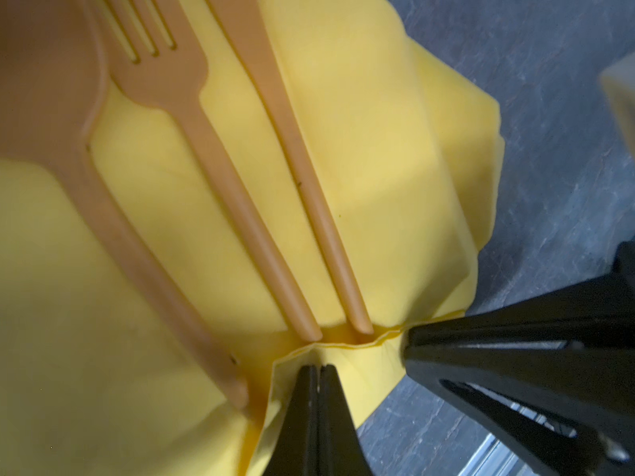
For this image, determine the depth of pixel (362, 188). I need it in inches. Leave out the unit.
4.0
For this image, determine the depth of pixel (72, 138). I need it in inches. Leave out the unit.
2.4
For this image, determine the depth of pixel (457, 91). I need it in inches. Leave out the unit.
4.4
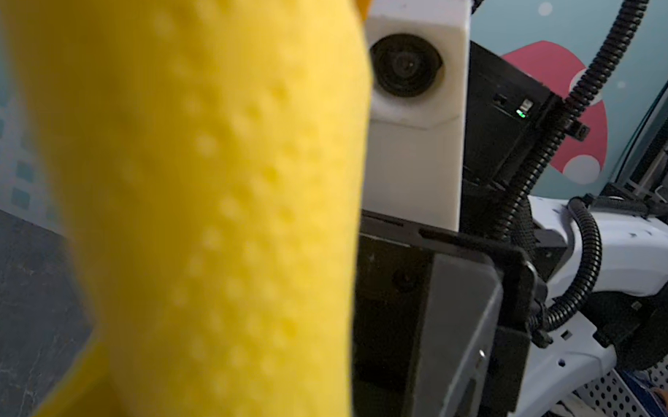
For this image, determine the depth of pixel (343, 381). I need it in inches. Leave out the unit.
2.8
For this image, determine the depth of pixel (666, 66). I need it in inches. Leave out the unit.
25.1
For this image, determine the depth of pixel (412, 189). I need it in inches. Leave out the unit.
6.7
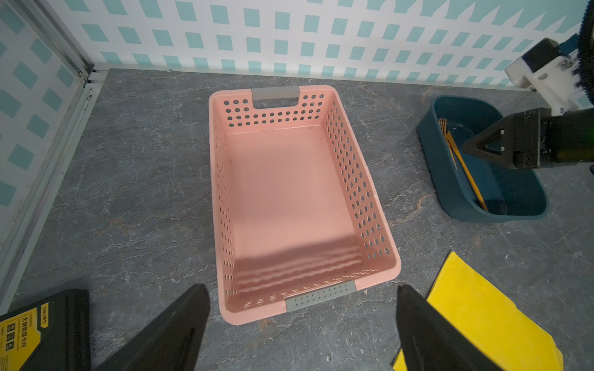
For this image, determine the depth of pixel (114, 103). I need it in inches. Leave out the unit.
15.3
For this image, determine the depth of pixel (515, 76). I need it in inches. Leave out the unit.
10.9
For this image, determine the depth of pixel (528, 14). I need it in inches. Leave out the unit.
18.0
